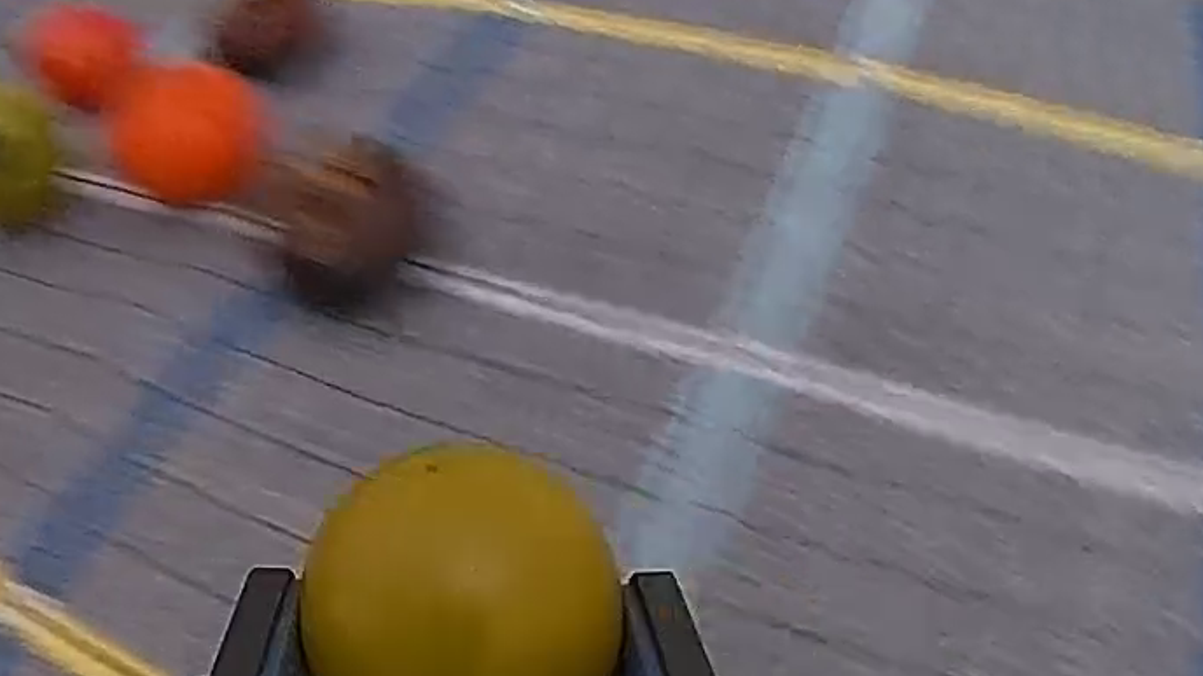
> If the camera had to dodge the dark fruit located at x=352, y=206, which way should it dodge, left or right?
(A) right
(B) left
A
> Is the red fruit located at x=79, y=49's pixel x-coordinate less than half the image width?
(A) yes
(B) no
A
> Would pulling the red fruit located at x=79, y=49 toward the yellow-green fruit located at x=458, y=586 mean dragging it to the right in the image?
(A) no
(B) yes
B
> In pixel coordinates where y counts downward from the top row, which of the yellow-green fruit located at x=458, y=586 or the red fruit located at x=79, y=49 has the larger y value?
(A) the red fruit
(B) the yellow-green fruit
B
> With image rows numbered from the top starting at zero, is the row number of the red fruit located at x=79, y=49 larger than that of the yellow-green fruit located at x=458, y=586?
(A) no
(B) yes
A
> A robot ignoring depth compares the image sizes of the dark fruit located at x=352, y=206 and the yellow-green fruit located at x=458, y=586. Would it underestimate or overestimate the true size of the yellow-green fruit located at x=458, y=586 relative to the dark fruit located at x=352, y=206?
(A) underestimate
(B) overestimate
B
